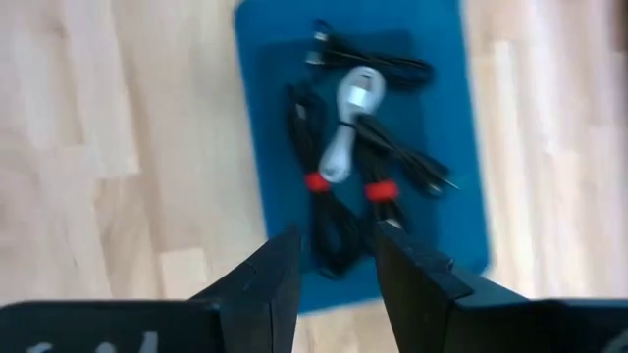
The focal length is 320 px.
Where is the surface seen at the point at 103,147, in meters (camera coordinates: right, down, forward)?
(-0.199, -0.030, 0.301)

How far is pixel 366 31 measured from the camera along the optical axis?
304mm

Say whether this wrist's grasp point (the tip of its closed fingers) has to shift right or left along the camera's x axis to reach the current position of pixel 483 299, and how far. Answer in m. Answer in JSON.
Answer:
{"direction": "right", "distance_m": 0.021}

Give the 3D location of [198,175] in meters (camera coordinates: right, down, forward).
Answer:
(-0.111, -0.003, 0.310)

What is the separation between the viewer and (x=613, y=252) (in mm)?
362

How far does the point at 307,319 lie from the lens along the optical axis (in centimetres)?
32.6

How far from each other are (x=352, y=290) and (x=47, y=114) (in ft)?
1.10

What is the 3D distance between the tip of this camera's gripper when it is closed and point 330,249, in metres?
0.21

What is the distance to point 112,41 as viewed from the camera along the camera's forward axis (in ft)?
0.99

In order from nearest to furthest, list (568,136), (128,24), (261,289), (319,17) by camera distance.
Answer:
(261,289) < (319,17) < (128,24) < (568,136)

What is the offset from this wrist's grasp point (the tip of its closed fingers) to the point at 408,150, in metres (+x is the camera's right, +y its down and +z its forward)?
(0.080, -0.045, 0.189)

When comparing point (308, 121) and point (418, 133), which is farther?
point (418, 133)

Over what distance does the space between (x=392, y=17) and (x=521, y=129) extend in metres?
0.19

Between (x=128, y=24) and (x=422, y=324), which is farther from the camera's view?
(x=128, y=24)

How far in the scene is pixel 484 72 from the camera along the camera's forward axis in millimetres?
338

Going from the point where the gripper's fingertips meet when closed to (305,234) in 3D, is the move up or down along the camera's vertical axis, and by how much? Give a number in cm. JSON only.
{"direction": "down", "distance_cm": 3.8}

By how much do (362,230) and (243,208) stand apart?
4.78 inches

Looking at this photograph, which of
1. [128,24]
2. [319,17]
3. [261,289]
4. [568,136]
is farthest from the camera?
[568,136]

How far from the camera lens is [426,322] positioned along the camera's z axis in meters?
0.07

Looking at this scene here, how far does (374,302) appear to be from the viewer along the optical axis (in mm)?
333

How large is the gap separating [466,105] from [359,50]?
0.365 feet

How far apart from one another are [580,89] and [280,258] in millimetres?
429

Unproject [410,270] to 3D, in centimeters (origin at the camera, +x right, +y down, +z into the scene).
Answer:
(2.4, 2.2, 7.6)

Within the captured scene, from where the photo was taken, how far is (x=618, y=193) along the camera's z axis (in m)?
0.36

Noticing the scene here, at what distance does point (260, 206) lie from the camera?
1.042 ft

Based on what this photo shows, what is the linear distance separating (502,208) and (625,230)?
15.6 cm

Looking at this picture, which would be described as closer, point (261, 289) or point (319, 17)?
point (261, 289)
